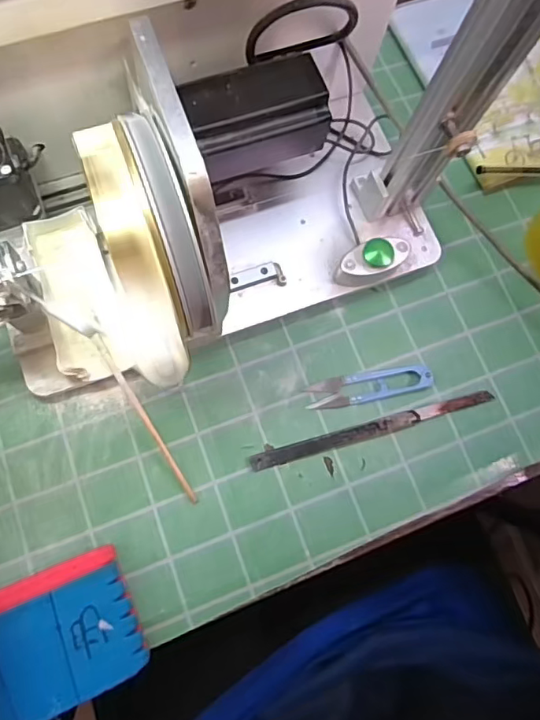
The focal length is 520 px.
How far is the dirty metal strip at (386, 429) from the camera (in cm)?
40.8
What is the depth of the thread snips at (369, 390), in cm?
41.4
